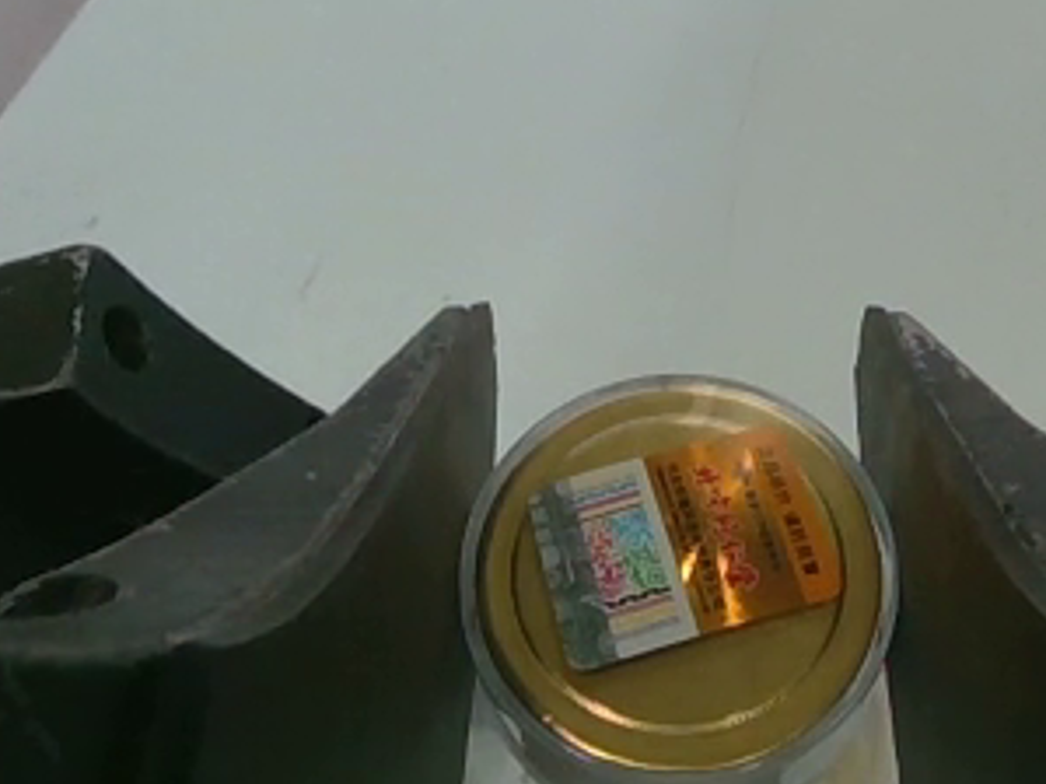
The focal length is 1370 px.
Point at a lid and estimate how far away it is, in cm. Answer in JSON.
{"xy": [725, 698], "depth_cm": 11.1}
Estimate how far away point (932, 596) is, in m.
0.108
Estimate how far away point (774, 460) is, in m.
0.122
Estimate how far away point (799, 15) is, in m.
0.729
